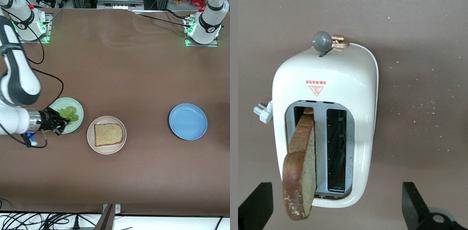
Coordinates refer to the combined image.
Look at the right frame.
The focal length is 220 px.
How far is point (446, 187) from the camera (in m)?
0.476
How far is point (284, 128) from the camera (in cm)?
28.1
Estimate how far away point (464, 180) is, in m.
0.464
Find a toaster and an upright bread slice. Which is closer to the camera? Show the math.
Toaster: pixel (361, 101), depth ≈ 25.6 cm
Upright bread slice: pixel (300, 175), depth ≈ 22.2 cm
Depths: 22.2 < 25.6
Answer: upright bread slice
